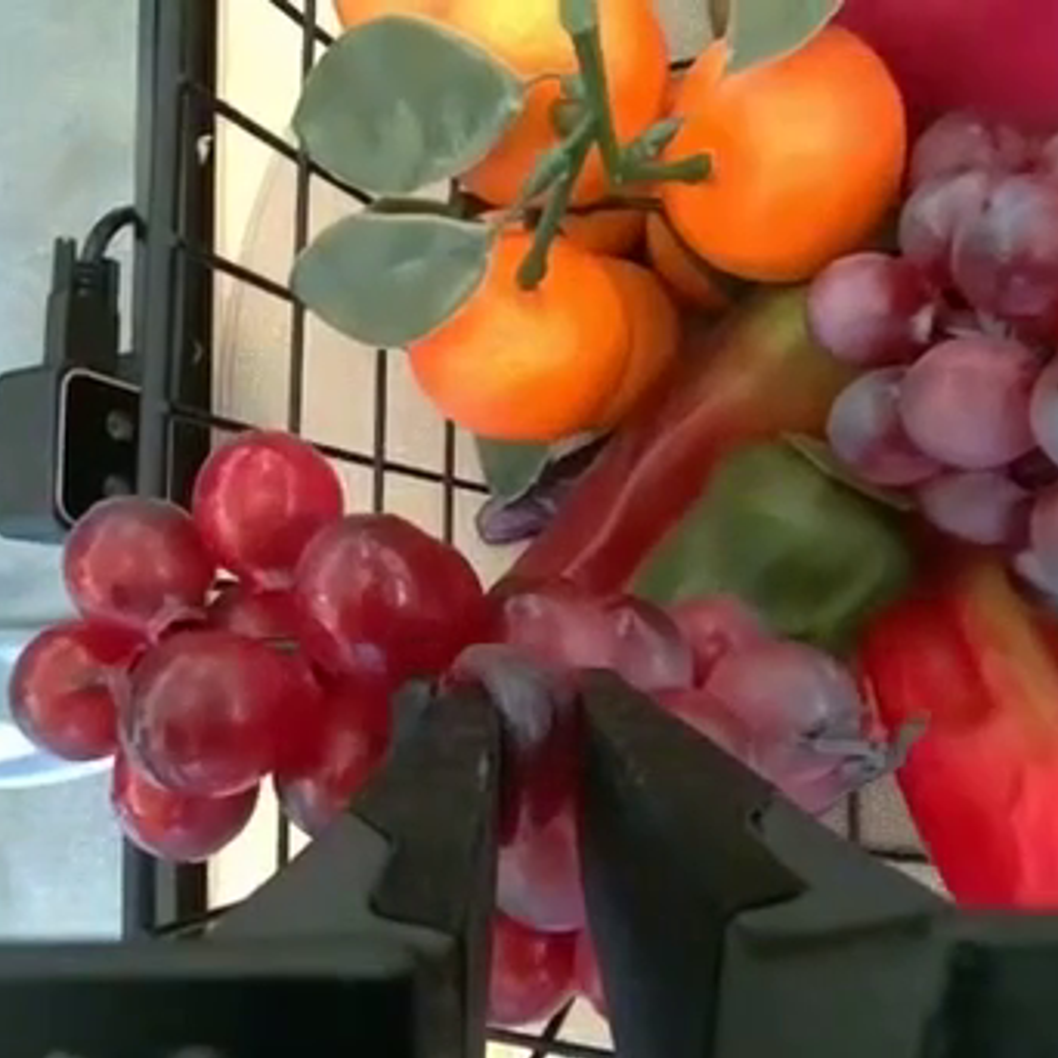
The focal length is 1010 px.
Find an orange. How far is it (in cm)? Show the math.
Pixel: (521, 360)
Opposite edges: (464, 426), (604, 261)
Size in pixels = √((604 − 464)² + (426 − 261)²) = 216 px
Actual size ≈ 4.0 cm
Depth = focal length × actual size / size in pixels = 1010 × 4.0 / 216 = 18.7 cm
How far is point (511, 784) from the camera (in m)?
0.098
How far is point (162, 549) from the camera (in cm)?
12.7
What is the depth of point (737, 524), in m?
0.177
